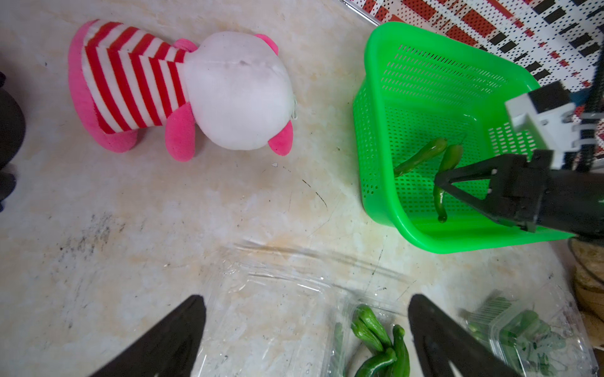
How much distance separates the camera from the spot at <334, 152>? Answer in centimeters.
31 cm, roughly.
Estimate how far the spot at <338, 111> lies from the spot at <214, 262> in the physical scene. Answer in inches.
About 10 in, straight-line.
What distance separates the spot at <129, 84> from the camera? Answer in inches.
It's roughly 7 in from the lens.
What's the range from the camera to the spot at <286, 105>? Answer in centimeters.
Roughly 23 cm.
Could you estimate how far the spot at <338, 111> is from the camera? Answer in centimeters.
Maybe 33 cm.
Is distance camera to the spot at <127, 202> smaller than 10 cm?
no
